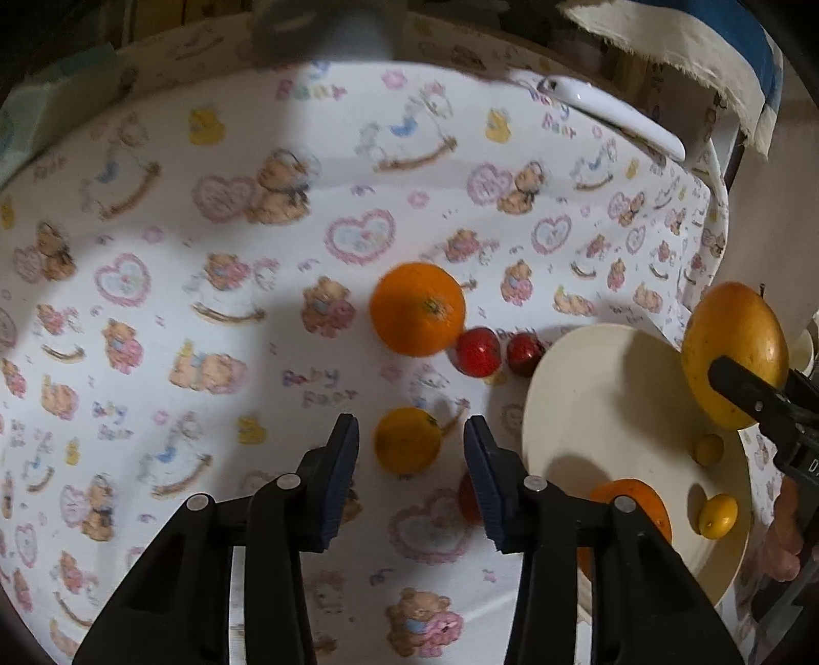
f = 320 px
What does the small orange measure across, in meters? -> Approx. 0.03 m
Which of the small orange and the plate is at the greater distance from the camera? -> The plate
What depth would a depth sensor at the camera report for the white bear-print cloth, in meters? -> Approx. 0.14 m
